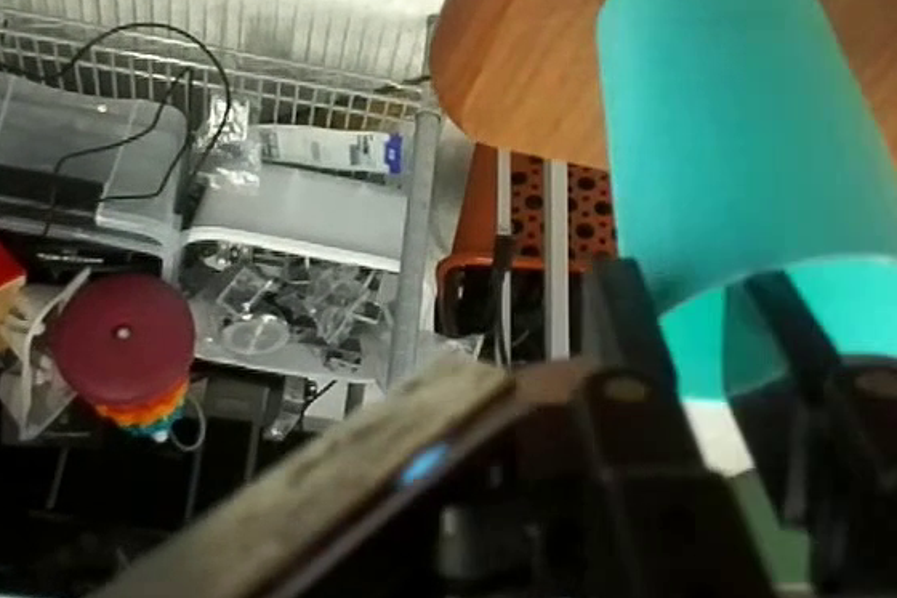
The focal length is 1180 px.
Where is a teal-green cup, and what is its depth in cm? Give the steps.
Location: (756, 183)
Edges: (617, 227), (872, 118)
Apparent span = sqrt((872 - 617)^2 + (227 - 118)^2) = 277 px
True span ≈ 4.2 cm
Depth = focal length * true span / apparent span = 1180 * 4.2 / 277 = 17.9 cm
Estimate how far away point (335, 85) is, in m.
1.36
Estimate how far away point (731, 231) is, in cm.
15.9
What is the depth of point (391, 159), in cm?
134.3
